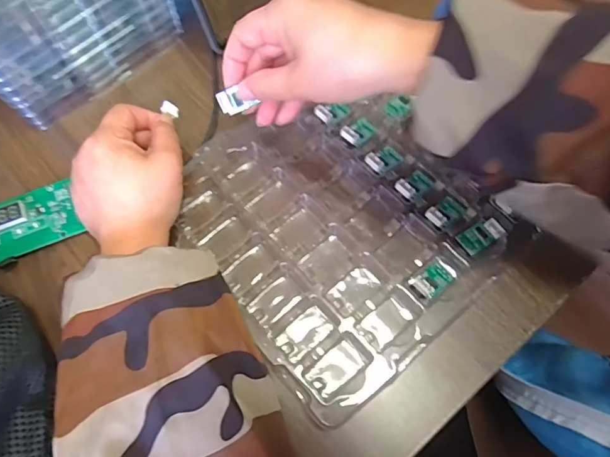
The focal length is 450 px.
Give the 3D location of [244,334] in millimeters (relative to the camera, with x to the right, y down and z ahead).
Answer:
(-36, 62, 264)

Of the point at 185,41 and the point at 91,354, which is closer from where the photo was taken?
the point at 91,354

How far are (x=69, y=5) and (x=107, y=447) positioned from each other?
0.308 metres

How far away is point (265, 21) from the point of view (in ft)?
0.857

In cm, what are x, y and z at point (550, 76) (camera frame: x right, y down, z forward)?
(11.4, -7.1, 22.1)

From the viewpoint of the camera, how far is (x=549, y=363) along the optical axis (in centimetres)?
41.4

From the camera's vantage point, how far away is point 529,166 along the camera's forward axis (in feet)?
0.783

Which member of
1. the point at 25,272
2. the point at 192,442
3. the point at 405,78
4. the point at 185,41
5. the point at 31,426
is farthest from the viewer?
the point at 185,41

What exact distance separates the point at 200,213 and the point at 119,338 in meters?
0.133

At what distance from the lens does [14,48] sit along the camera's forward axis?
0.322 m

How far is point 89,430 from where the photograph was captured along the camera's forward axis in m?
0.212

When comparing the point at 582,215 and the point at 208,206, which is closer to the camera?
the point at 582,215

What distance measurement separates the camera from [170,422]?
0.217 meters

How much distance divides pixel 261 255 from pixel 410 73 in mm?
158

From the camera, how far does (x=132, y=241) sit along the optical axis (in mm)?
280

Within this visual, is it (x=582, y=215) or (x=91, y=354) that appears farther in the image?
(x=582, y=215)

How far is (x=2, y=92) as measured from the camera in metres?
0.329

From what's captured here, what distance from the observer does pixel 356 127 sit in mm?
365

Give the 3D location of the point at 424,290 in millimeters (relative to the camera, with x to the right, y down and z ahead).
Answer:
(81, 43, 316)

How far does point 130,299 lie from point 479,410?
11.13 inches

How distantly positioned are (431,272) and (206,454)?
188 millimetres

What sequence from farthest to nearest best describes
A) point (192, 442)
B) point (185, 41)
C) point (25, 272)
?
1. point (185, 41)
2. point (25, 272)
3. point (192, 442)

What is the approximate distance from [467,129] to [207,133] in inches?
8.37
